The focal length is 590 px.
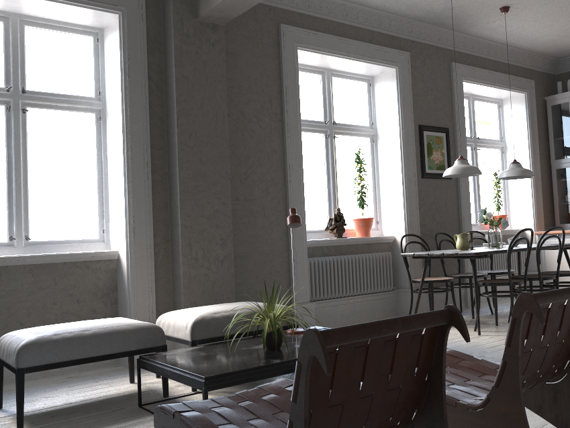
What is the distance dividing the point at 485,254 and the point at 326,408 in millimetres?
4008

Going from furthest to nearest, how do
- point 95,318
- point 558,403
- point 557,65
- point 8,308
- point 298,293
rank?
point 557,65 → point 298,293 → point 95,318 → point 8,308 → point 558,403

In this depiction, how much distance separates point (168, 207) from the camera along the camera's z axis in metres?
4.95

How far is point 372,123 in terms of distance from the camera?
6.82 metres

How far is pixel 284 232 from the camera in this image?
220 inches

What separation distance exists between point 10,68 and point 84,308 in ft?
6.31

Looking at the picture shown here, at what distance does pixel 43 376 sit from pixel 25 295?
61 centimetres

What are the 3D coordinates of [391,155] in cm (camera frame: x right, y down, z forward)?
(120, -66, 662)

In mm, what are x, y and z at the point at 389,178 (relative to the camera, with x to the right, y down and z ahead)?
(1185, -403, 6656)

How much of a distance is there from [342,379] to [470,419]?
0.79 metres

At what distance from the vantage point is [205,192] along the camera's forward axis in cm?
492

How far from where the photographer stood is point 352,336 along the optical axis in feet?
4.69

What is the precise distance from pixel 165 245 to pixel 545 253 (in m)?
5.29

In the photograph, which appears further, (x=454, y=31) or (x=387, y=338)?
(x=454, y=31)

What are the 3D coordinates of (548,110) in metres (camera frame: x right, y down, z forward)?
(3.72, -1.46, 8.14)

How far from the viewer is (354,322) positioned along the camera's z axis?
20.5 feet

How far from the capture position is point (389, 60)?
6.47 metres

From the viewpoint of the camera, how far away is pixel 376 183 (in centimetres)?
679

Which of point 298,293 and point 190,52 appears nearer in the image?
point 190,52

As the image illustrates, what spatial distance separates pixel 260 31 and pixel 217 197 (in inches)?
66.7

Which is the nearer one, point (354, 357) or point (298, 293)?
point (354, 357)

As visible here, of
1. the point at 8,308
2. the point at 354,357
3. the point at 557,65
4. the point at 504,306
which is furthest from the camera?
the point at 557,65

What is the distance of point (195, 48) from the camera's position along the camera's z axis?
195 inches
